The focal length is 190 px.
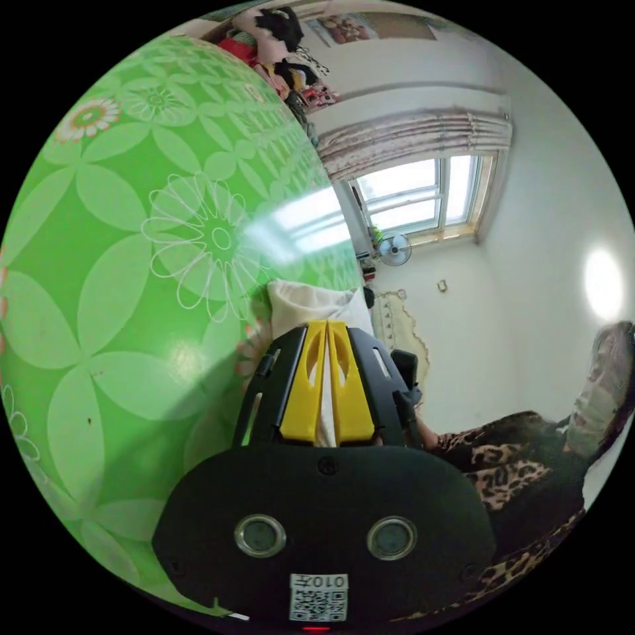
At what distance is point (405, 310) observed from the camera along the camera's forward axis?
117.92 inches

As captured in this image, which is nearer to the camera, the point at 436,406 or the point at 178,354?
the point at 178,354

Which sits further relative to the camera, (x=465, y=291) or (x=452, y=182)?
(x=465, y=291)

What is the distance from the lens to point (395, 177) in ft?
6.41

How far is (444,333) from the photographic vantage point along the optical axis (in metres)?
2.70

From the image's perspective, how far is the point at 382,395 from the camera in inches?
2.87

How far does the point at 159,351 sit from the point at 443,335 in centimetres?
341.7

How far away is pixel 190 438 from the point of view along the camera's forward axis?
72mm

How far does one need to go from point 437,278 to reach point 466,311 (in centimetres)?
78.2

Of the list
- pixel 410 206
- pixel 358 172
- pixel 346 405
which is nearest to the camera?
pixel 346 405

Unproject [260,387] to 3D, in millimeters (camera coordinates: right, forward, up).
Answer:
(-27, 79, -29)

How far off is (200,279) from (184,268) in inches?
0.46

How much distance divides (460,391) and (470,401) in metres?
0.27

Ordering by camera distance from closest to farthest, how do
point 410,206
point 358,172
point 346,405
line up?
point 346,405 < point 358,172 < point 410,206

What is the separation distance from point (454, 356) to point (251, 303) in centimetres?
339.3

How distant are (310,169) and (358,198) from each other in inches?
86.14

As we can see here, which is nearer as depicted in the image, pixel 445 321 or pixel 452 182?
pixel 452 182

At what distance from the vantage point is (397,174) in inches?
74.91

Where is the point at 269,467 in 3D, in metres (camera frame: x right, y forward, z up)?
(-0.015, 0.045, -0.044)

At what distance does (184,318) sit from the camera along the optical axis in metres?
0.08

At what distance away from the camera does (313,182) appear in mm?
379

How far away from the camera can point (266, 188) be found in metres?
0.18

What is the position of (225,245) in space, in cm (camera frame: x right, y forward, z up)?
(-6.9, 11.9, 5.8)
